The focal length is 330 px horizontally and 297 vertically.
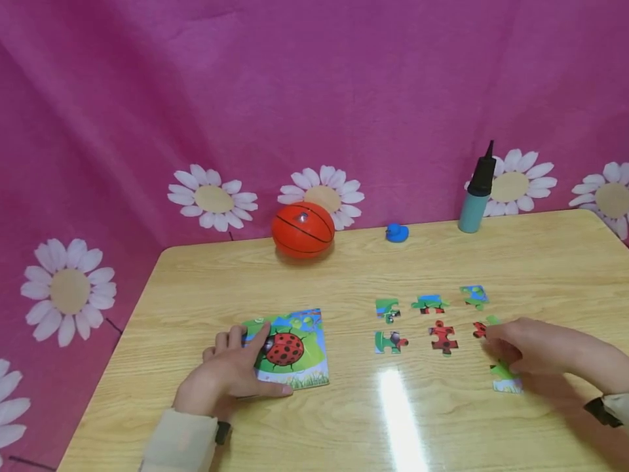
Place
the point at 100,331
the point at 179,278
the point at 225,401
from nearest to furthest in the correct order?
the point at 225,401, the point at 100,331, the point at 179,278

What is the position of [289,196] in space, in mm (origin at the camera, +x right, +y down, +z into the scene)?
(-53, -93, 705)

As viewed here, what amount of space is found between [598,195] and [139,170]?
0.94 m

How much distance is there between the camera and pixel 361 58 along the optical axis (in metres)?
0.51

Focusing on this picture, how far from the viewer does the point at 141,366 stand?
1.949 ft

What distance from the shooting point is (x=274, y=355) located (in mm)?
565

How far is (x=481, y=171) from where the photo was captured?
0.59 metres

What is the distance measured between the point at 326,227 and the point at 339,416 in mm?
359

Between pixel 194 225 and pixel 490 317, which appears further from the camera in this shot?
pixel 194 225

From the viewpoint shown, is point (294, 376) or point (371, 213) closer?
point (294, 376)

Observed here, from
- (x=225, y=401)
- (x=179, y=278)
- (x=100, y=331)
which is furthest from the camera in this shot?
(x=179, y=278)

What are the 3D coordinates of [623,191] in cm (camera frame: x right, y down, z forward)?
(60.9, -9.7, 60.2)

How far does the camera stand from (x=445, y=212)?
73.1 centimetres

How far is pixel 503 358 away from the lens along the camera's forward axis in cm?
48.3

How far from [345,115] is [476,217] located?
35.4 centimetres

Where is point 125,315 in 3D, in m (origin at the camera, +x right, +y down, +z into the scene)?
(-0.360, 0.168, 0.658)

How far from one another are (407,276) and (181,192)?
0.50 metres

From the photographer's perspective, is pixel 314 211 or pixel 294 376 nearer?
pixel 294 376

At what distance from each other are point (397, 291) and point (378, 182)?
0.25 meters

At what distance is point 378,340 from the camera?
55.1 centimetres

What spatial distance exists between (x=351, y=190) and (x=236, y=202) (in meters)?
0.24

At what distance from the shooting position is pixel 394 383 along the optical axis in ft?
1.61

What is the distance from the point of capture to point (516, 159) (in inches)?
24.60
